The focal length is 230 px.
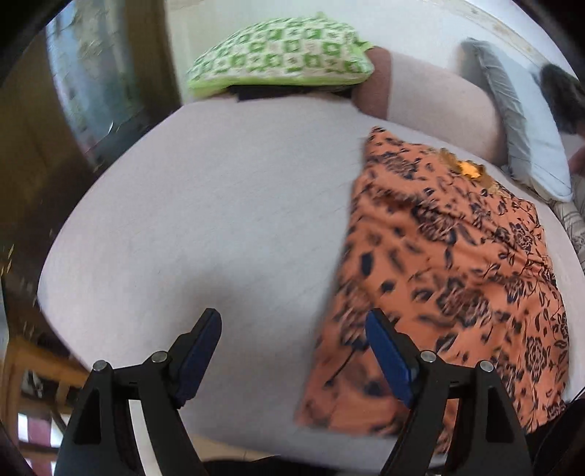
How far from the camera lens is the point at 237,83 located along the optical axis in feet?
1.433

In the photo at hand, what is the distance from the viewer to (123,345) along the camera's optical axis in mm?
167

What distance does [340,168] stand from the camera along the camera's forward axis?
32.7 centimetres

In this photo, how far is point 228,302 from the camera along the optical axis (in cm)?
20.3

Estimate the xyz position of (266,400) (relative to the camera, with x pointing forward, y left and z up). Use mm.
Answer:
(155, 20, -122)

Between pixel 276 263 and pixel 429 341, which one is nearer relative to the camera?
pixel 429 341

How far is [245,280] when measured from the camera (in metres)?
0.217

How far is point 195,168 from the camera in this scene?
31.5 cm

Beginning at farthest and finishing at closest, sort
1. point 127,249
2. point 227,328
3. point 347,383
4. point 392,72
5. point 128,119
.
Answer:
point 128,119, point 392,72, point 127,249, point 227,328, point 347,383

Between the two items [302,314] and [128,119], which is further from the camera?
[128,119]

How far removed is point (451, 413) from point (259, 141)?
466 mm

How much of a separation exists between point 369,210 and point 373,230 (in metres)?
0.032

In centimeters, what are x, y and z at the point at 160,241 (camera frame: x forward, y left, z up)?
(23.9, 15.8, 1.2)

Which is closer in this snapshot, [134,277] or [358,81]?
[134,277]

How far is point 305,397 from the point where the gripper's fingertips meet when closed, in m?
0.084

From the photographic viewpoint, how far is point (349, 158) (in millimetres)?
346

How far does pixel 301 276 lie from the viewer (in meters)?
0.222

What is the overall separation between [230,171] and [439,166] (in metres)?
0.365

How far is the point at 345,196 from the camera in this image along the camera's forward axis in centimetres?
29.2

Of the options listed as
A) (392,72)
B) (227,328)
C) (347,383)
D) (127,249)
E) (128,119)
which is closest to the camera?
(347,383)

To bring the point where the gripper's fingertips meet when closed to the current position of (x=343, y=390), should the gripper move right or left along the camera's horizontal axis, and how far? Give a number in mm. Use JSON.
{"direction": "right", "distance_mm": 41}

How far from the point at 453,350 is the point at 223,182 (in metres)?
0.343

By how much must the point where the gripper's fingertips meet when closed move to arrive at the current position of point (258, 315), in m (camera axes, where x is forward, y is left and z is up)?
(0.067, 0.030, -0.023)

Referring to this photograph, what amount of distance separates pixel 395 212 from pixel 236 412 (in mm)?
283

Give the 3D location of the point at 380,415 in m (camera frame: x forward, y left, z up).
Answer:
(0.134, -0.071, -0.130)

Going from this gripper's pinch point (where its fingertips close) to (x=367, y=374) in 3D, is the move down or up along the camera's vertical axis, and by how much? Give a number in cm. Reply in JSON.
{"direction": "down", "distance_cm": 6.2}

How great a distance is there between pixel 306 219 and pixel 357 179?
0.106 m
